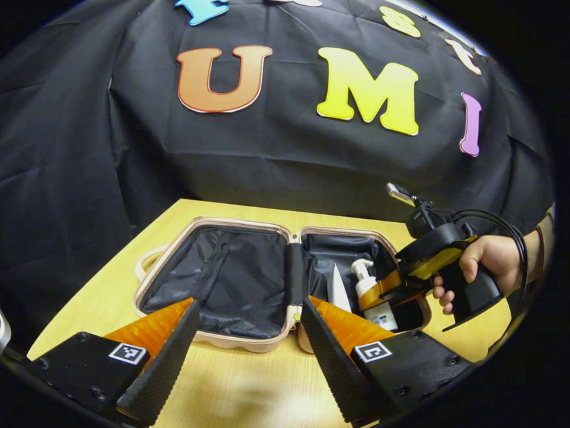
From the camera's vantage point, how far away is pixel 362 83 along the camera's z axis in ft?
1.440

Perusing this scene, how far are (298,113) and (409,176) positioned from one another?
40.4 centimetres

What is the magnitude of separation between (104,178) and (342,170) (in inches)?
29.81

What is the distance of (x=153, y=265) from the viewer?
0.277m

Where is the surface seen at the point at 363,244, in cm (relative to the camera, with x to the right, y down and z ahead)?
(18.6, 7.9, 45.9)

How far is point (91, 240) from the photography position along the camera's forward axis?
0.475 metres

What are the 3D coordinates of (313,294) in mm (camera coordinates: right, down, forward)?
(54, 159, 337)

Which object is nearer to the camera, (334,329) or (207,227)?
(334,329)

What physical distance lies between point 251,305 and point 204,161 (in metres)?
0.469

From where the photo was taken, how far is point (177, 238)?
34.7 centimetres

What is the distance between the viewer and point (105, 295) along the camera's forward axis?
8.84 inches

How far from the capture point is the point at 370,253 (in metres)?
0.461

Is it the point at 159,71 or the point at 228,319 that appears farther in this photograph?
the point at 159,71

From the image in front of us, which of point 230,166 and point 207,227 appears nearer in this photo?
point 207,227

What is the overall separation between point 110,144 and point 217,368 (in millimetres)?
746

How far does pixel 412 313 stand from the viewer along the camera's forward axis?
0.258 metres

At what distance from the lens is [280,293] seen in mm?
287

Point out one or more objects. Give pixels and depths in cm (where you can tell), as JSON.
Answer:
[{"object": "pump bottle", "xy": [382, 317], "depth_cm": 25.1}, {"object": "tube", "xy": [339, 288], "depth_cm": 30.7}, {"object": "wooden table", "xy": [242, 395]}, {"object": "suitcase", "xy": [228, 285], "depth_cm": 28.8}]
